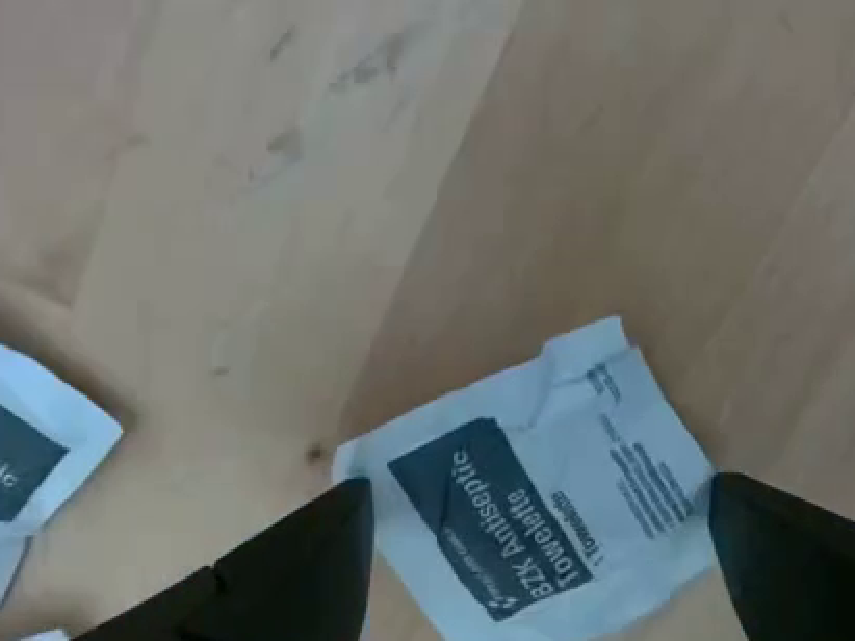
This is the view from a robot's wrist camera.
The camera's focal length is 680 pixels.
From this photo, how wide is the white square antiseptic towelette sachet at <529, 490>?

5.6 centimetres

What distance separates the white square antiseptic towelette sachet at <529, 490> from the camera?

11.3 centimetres

